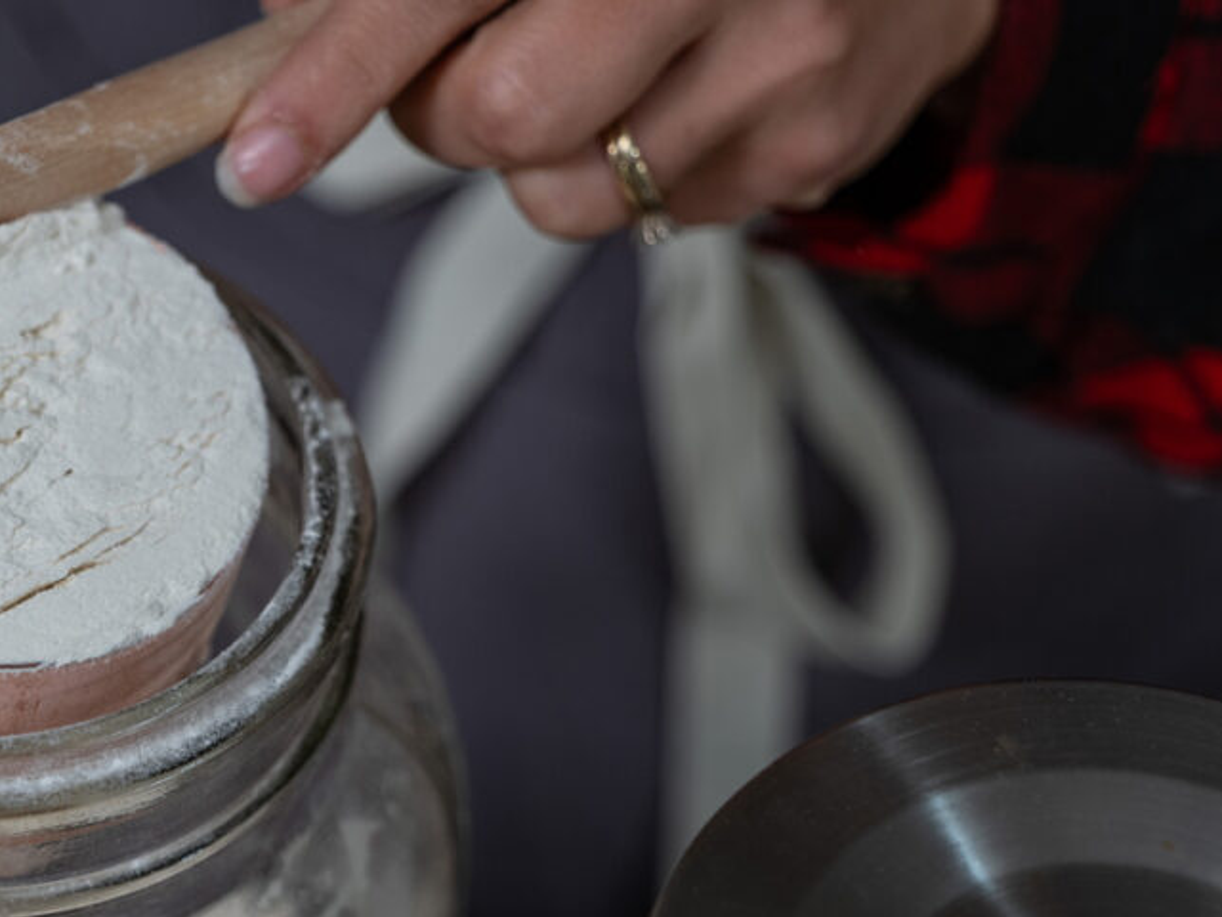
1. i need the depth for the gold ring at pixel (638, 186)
19.8 inches from the camera.
